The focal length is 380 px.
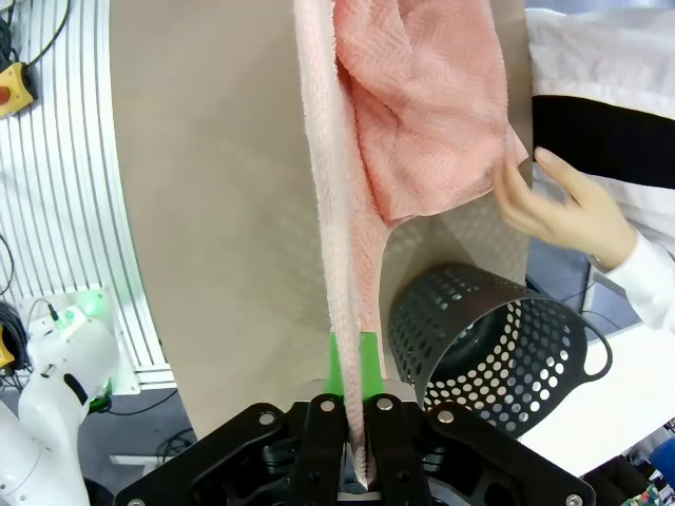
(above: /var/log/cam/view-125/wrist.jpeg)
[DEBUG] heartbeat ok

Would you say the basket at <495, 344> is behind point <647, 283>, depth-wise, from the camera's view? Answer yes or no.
yes
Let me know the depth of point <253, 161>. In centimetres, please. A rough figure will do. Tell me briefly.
The estimated depth of point <253, 161> from the camera is 47 centimeters.
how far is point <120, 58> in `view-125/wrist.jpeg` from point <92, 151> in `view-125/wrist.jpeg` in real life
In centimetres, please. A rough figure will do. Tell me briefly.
A string stretched from point <92, 151> in `view-125/wrist.jpeg` to point <120, 58> in `view-125/wrist.jpeg` would measure 22 centimeters.
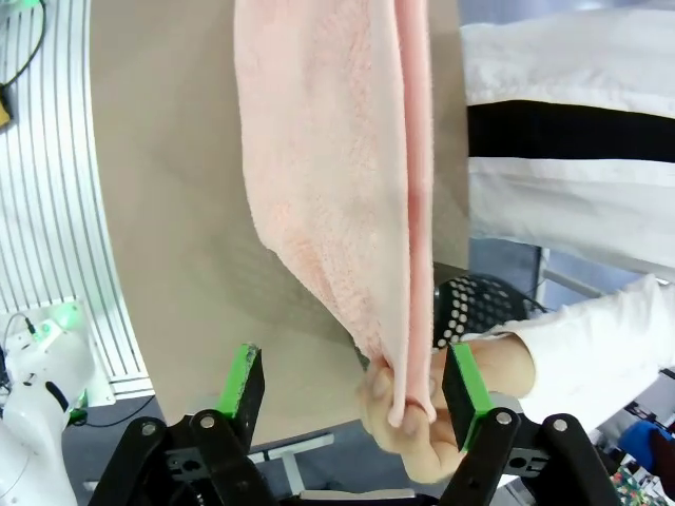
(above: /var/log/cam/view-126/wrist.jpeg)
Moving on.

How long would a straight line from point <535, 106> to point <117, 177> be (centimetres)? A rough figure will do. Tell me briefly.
The distance from point <535, 106> to point <117, 177> is 60 centimeters.
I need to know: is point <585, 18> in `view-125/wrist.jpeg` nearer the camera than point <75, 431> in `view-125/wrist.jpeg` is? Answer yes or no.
yes
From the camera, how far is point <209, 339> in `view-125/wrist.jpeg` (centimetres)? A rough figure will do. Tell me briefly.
The z-distance from the camera to point <209, 339> in `view-125/wrist.jpeg` is 54 centimeters.
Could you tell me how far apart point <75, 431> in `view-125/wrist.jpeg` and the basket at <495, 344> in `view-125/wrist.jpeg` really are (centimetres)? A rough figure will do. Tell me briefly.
Point <75, 431> in `view-125/wrist.jpeg` and the basket at <495, 344> in `view-125/wrist.jpeg` sit about 69 centimeters from each other.
